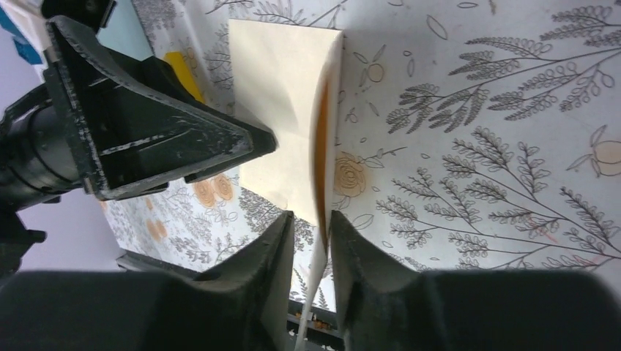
[INFO] the spot at column 302, row 151 distance from lens: 8.4 in
[INFO] the spot at column 272, row 40 distance from lens: 7.7 in
[INFO] the spot at column 94, row 16 distance from lens: 8.6 in
[INFO] the spot at column 387, row 121 distance from lens: 6.5 in
[INFO] the spot at column 414, row 259 distance from lens: 7.3 in
